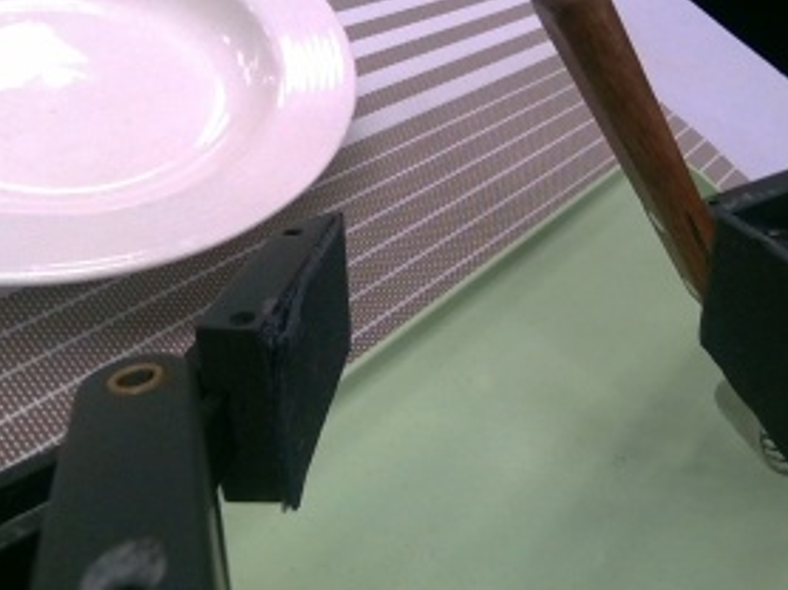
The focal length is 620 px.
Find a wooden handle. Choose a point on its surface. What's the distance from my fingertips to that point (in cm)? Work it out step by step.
Where the fingertips would meet: at (519, 260), depth ≈ 11.2 cm
Wooden handle: at (571, 1), depth ≈ 10.6 cm
Ahead = object depth - fingertip depth = 10.6 - 11.2 = -0.6 cm
Right of the fingertips ≈ 0.9 cm
Down from the fingertips ≈ -4.5 cm
Total distance = sqrt(ahead^2 + right^2 + down^2) = sqrt((-0.6)^2 + 0.9^2 + (-4.5)^2) = 4.6 cm
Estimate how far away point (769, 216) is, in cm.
16.1
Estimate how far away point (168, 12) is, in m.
0.273
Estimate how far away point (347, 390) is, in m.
0.211
